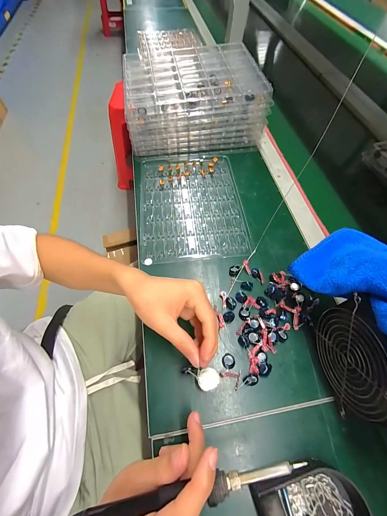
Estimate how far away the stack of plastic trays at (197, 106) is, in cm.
53.0
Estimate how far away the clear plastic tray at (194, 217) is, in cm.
44.8
